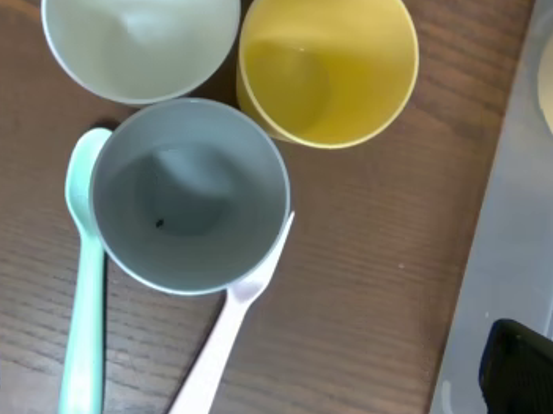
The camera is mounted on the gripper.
Moving from the yellow cup seen at x=328, y=40 to the teal spoon seen at x=79, y=406, does the horizontal pixel coordinate increase?
Answer: no
Using column numbers that increase to the right, is the column of the yellow cup seen at x=328, y=40 the bigger number compared with the teal spoon seen at x=79, y=406?
Answer: yes
